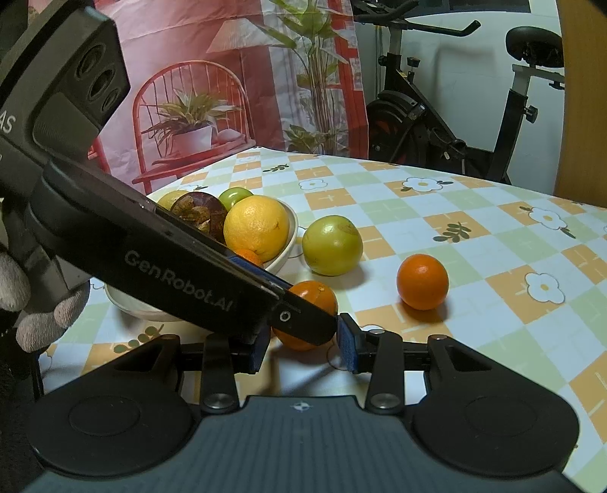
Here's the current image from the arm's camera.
<question>Is the green fruit near <332, 244> too wide for fingers limited to a 0.028 m opening? True or false?</question>
<answer>True</answer>
<question>The yellow citrus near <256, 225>: which way does the cream plate near <144, 314> have to move to get there, right or left?</question>
<answer>Right</answer>
<question>Vertically in the image, from the cream plate near <144, 314> to the dark purple fruit near <201, 209>: up or down?</question>
<answer>Up</answer>
<question>Ignoring horizontal offset, is the yellow citrus down or up from the cream plate near <144, 314> in the frame?</question>
<answer>Up</answer>
<question>What should the robot do to move the green fruit near <332, 244> to where the dark purple fruit near <201, 209> is? Give the distances along the camera's left/right, up/down and forward/back. (in m)</question>
<answer>0.107 m left, then 0.030 m up, then 0.027 m forward</answer>
